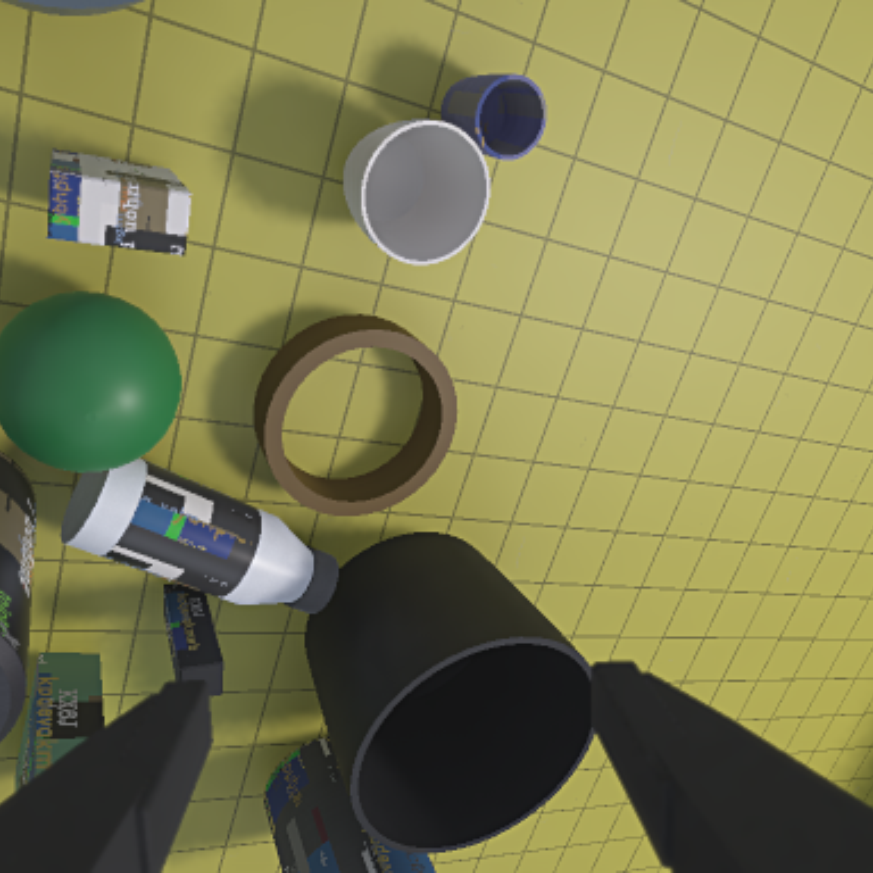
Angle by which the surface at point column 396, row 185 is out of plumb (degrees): 90 degrees
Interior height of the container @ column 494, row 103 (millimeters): 30 mm
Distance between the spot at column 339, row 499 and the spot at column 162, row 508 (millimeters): 84 mm
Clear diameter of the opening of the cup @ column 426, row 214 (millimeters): 49 mm
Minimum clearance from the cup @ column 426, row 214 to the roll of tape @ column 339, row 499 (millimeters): 35 mm
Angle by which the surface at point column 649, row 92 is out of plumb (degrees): 90 degrees
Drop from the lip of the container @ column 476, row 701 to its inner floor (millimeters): 93 mm
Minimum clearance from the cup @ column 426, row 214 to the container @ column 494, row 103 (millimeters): 5 mm
